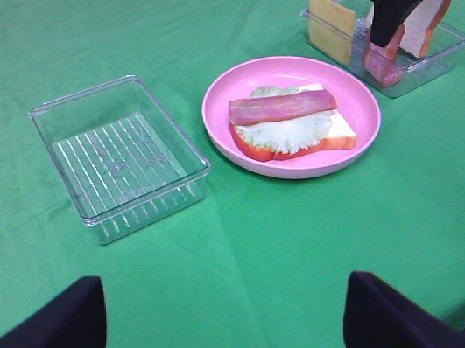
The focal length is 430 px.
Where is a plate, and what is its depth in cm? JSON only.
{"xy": [284, 72], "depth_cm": 58.6}
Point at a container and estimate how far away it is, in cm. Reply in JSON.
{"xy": [130, 168], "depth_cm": 49.7}
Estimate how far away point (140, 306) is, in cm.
38.5
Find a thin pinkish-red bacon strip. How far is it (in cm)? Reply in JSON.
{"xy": [251, 111], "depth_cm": 51.7}
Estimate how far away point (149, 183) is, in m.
0.481
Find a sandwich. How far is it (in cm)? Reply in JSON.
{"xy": [293, 121], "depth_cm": 50.5}
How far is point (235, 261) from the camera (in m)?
0.414
